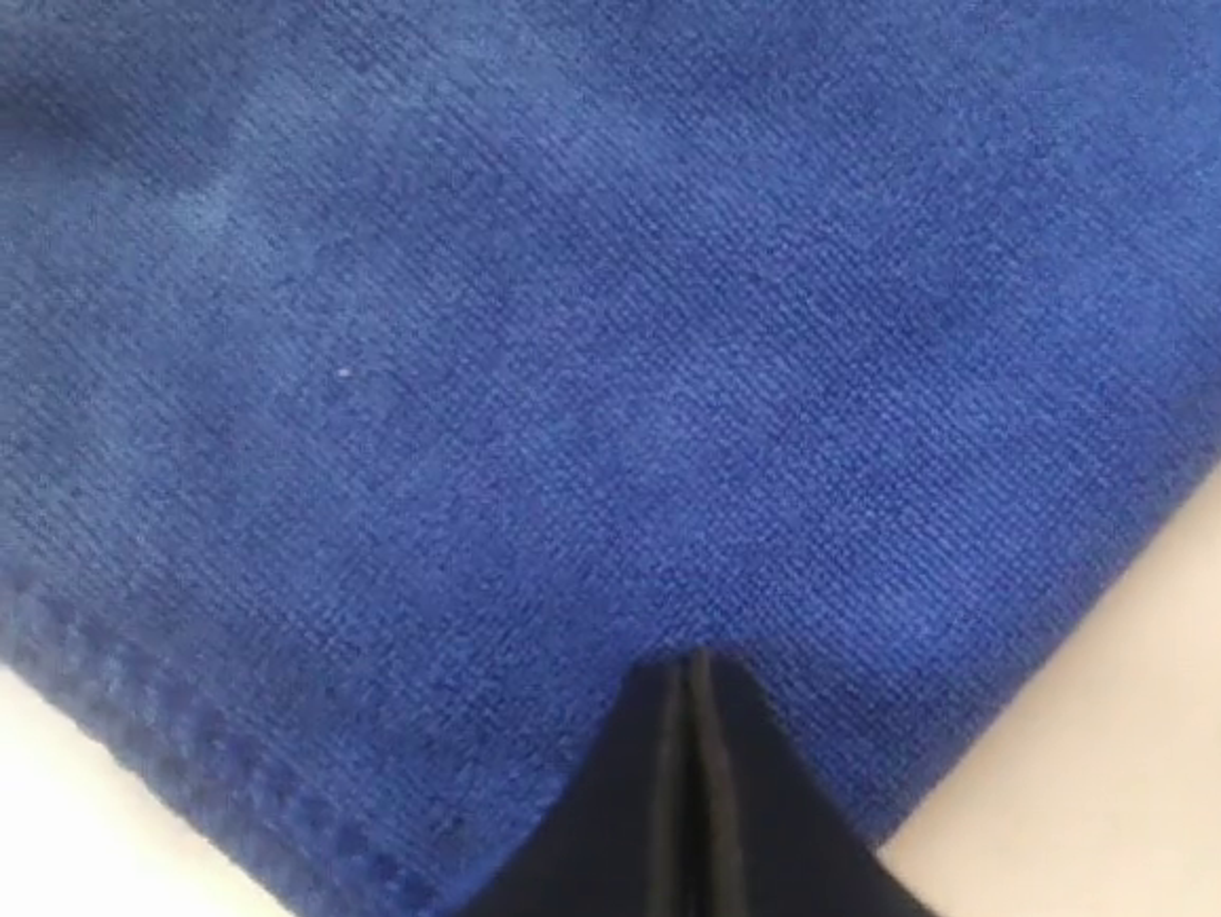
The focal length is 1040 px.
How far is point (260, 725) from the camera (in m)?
0.116
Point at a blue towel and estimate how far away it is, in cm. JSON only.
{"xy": [476, 353], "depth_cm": 12.1}
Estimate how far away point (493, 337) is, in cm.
12.1
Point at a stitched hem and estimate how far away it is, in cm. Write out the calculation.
Location: (208, 770)
Edge pixels: (165, 800), (232, 723)
Size in pixels = sqrt((232 - 165)**2 + (800 - 723)**2) = 102 px
True size ~ 1.1 cm
Depth = focal length * true size / size in pixels = 1040 * 1.1 / 102 = 11.2 cm
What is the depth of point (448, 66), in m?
0.121
